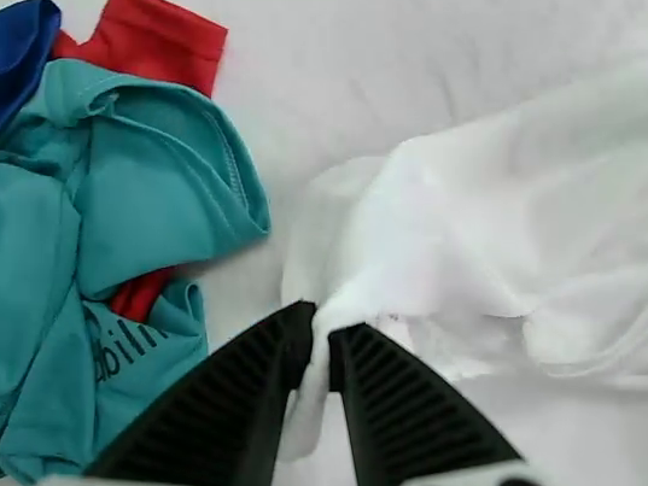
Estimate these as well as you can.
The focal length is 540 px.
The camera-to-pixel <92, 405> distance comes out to twenty-four centimetres.
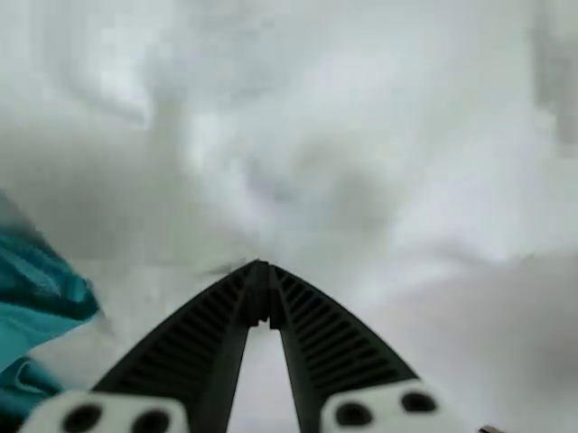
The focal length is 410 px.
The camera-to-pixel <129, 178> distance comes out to twelve centimetres.
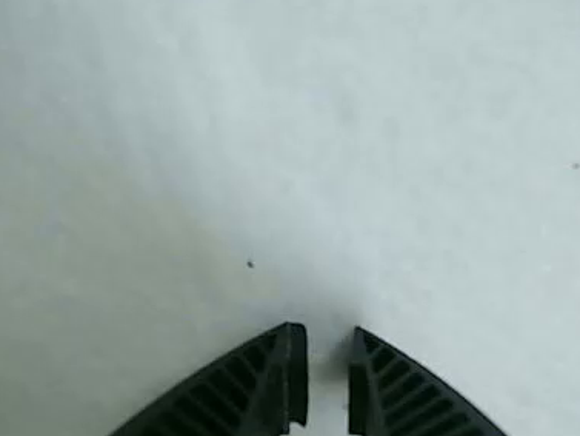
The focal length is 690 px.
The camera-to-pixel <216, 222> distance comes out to twelve centimetres.
